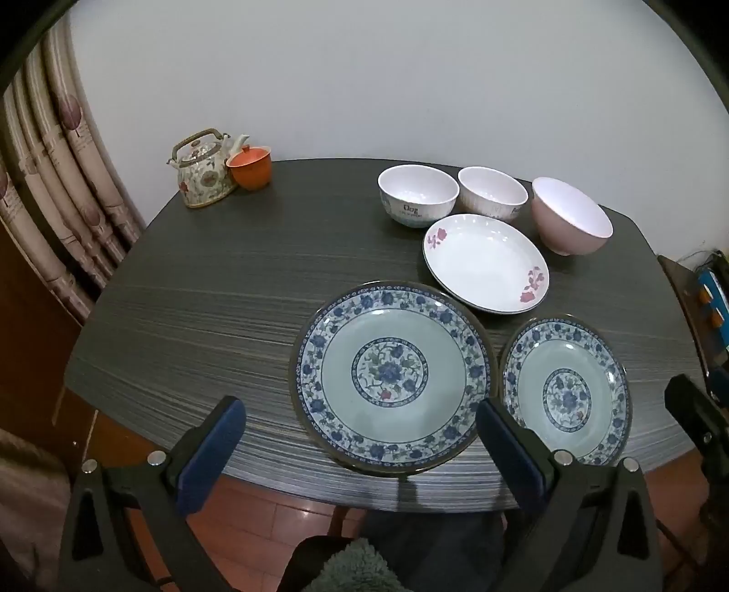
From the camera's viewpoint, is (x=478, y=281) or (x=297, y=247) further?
(x=297, y=247)

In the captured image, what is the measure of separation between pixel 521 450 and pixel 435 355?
19.7 centimetres

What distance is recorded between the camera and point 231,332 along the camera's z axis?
0.29 metres

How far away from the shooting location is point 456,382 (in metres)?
0.25

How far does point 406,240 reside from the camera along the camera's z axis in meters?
0.37

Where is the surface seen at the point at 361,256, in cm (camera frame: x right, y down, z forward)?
(0.1, -7.4, 35.1)

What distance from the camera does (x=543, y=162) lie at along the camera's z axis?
0.43 m

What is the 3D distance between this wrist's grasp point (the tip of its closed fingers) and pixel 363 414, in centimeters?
11.7

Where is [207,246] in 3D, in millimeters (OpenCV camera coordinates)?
(-241, -107, 383)

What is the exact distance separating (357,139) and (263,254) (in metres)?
0.32

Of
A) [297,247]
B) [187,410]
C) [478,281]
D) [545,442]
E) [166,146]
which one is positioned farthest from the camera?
[166,146]

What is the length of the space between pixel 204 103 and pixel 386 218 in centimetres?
49.9

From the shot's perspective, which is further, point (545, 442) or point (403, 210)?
point (403, 210)

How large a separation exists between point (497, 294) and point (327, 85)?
47.0 centimetres

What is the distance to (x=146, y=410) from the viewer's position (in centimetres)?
23.6

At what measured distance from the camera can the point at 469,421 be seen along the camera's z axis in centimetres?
21.6

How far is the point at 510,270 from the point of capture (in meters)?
0.32

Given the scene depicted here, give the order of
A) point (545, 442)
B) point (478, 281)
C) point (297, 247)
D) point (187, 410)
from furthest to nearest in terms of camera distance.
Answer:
point (297, 247) → point (478, 281) → point (187, 410) → point (545, 442)

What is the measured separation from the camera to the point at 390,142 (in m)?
0.48

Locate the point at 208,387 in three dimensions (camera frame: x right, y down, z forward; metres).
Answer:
(-0.160, 0.077, 0.255)

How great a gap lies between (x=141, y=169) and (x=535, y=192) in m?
0.95

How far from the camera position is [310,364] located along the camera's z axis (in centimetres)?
25.4

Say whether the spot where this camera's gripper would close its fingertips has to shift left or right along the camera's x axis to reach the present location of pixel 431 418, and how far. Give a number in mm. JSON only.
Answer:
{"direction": "right", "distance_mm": 62}

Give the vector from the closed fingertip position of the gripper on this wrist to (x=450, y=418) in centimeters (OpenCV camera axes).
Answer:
(7.9, 5.6, 9.5)

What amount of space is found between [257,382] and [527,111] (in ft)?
2.04

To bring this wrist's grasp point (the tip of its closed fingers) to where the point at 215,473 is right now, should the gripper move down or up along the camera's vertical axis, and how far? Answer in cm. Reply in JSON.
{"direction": "down", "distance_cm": 1.9}

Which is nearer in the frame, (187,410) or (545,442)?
(545,442)
